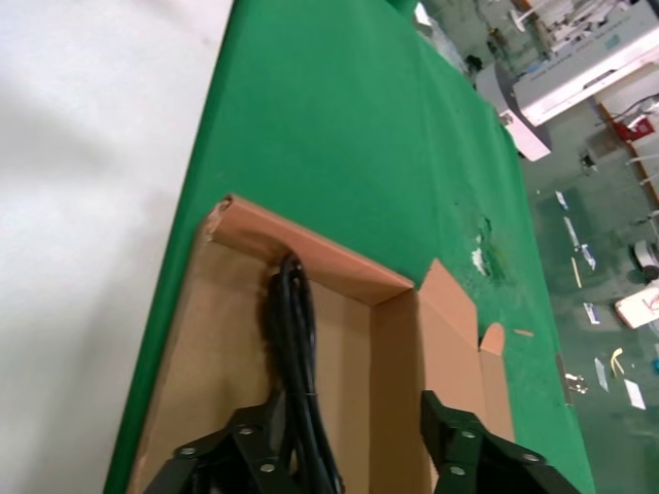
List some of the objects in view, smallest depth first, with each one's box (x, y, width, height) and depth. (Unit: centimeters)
- black coiled cable: [265, 253, 79, 241]; 27.8 cm
- brown cardboard box: [130, 197, 384, 297]; 34.9 cm

